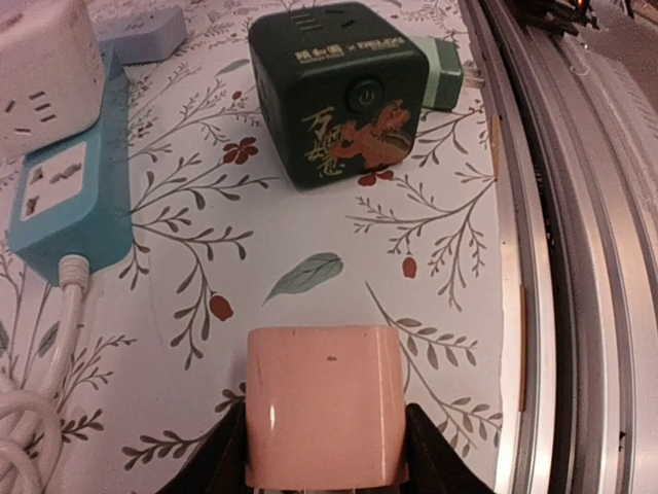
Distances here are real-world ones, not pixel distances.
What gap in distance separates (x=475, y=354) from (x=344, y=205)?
0.252 feet

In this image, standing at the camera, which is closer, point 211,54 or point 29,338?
point 29,338

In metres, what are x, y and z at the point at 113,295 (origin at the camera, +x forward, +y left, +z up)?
(0.122, 0.085, -0.022)

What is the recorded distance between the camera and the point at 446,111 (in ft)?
0.57

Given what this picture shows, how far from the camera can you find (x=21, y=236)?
4.01 inches

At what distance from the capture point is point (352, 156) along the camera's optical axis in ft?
0.45

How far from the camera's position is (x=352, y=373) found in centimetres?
8.0

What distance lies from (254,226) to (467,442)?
0.363ft

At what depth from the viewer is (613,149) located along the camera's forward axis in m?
0.16

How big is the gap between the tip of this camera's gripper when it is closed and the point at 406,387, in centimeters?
2.9

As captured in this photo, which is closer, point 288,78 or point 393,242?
point 288,78

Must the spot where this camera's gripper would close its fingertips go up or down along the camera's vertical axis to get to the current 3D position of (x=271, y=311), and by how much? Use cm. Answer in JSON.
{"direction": "up", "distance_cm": 2.8}

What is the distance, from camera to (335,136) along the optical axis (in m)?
0.12

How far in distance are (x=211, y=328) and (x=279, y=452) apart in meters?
0.06

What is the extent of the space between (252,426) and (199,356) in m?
0.04

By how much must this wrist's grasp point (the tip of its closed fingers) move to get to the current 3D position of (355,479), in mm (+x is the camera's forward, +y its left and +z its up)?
(-25, -6, -2)

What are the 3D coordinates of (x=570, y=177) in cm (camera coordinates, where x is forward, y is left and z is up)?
(15.2, -12.9, 3.4)

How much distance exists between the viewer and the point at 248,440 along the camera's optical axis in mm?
75

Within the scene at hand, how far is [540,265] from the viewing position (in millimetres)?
144

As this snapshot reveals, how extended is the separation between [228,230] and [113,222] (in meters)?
0.05

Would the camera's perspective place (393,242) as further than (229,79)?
No

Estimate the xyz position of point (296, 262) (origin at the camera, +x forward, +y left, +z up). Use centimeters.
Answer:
(12.9, 1.1, -0.8)

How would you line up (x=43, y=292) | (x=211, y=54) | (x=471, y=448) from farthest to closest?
(x=211, y=54)
(x=43, y=292)
(x=471, y=448)

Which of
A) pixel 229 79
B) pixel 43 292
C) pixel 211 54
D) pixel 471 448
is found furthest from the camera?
pixel 211 54

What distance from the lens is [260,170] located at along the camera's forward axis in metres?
0.15

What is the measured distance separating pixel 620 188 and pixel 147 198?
24.7 centimetres

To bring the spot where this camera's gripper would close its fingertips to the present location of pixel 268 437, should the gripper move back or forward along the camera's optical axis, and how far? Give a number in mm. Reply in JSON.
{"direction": "back", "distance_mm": 20}
